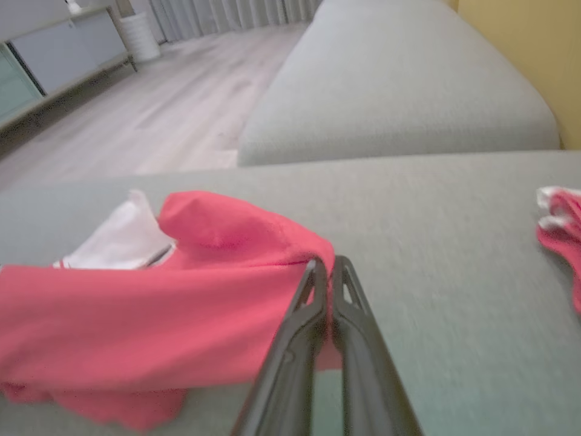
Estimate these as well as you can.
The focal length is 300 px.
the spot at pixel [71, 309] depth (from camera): 159 millimeters
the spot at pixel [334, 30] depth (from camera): 931 millimeters
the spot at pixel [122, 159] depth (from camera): 1468 millimeters
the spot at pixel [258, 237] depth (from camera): 159 millimeters
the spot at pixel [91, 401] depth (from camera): 170 millimeters
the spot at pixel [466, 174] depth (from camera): 290 millimeters
